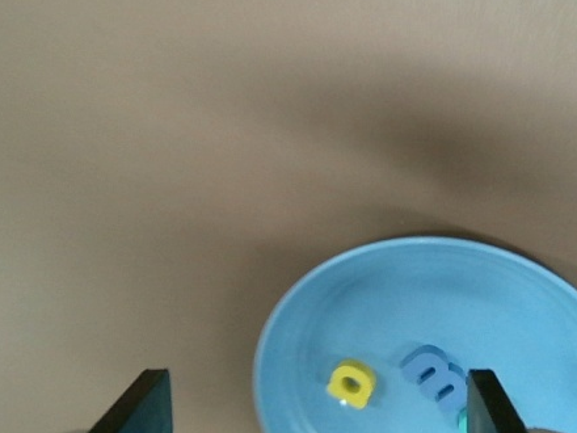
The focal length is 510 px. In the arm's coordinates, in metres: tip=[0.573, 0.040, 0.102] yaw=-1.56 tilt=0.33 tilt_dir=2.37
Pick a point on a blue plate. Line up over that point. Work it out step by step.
Blue plate: pixel (384, 299)
Spot straight below the gripper: (375, 256)
Gap right in the picture ≈ 0.004 m
Gap up in the picture ≈ -0.030 m
Picture right, in the arm's axes = (cos(yaw), sin(yaw)) = (cos(-1.56), sin(-1.56)) = (0.011, -1.000)
Picture up, in the arm's axes = (-sin(yaw), cos(yaw)) = (1.000, 0.011)
Move = gap right * picture right + gap up * picture up = 0.004 * (0.011, -1.000) + (-0.030) * (1.000, 0.011) = (-0.030, -0.004) m
Goal = tip + move = (0.573, 0.040) + (-0.030, -0.004) = (0.543, 0.036) m
Distance to move = sqrt((-0.030)^2 + (-0.004)^2) = 0.030 m
Lined up to begin with (within 0.02 m)? 0.030 >= 0.02, so no
